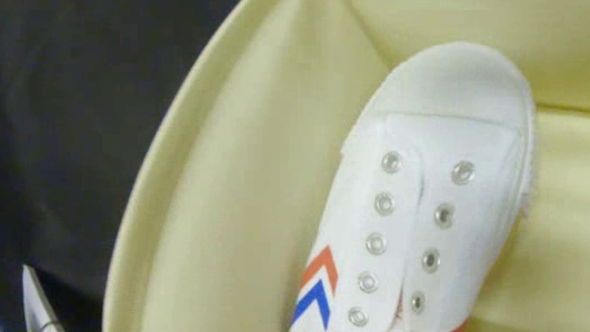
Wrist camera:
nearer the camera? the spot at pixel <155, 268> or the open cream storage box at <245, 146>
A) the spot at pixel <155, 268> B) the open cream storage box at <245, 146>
A
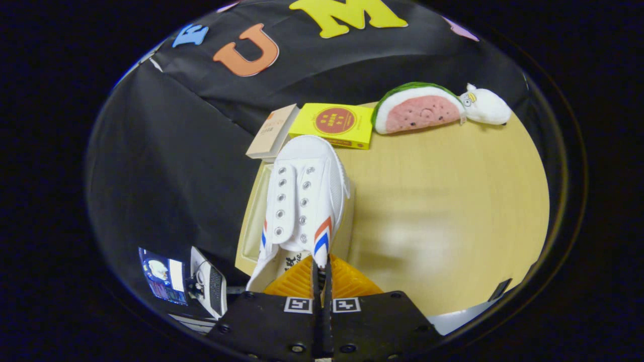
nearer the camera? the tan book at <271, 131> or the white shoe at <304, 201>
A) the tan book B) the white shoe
B
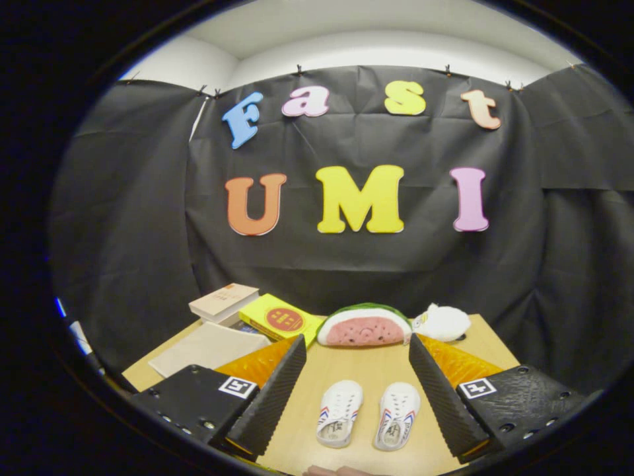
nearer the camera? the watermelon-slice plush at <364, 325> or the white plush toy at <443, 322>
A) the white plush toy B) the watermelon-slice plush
A
